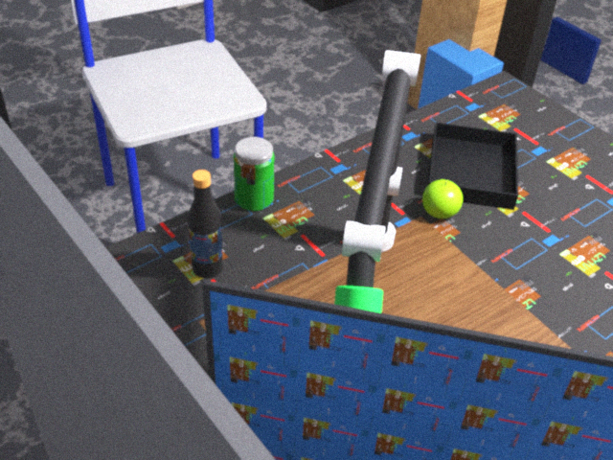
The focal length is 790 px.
**Question:** From where the camera sits, does the tray at pixel (476, 164) lie nearer than the bottle at pixel (205, 229)? Yes or no?
**Answer:** No

**Question:** What is the distance between the camera and the jar at pixel (254, 173)?
**Answer:** 1.58 m

**Question:** What is the true 3D distance from the point at (431, 126) to the jar at pixel (254, 173)?
**Answer:** 0.54 m

